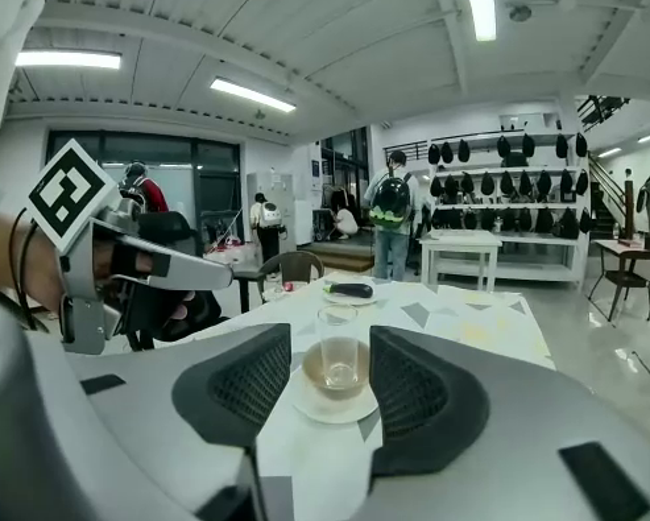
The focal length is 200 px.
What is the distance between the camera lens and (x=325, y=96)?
2.38m

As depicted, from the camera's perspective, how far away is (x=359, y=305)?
0.58 meters

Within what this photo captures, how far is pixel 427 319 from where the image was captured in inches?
18.48

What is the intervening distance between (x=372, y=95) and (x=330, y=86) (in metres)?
0.76

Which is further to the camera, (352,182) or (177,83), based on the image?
(352,182)

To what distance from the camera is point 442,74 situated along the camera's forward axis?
1745 mm

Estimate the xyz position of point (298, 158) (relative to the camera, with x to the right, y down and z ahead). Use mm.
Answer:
(-682, -2539, 4583)

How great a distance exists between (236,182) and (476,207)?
429.1 cm

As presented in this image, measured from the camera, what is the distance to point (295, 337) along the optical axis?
45.9 centimetres

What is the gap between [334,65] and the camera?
1.77 m

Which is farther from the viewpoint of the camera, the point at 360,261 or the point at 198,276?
the point at 360,261

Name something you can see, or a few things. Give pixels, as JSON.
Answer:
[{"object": "glass", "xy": [338, 355]}]

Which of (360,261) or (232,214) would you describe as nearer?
(360,261)

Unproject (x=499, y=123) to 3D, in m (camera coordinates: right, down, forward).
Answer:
(5.316, -3.936, 3.921)

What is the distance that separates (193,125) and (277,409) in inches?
160.85

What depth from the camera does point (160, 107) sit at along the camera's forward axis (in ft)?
6.76

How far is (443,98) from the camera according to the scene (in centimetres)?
212.2

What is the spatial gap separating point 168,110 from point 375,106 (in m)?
3.56
